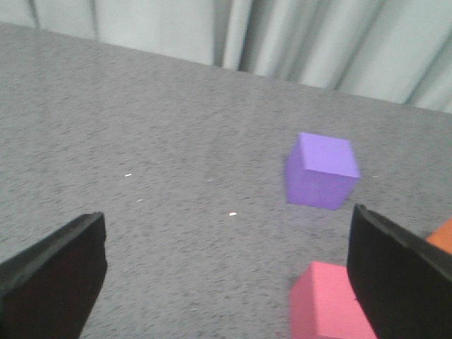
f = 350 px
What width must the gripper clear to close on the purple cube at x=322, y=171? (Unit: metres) ~0.089 m
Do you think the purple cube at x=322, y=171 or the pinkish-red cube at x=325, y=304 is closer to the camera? the pinkish-red cube
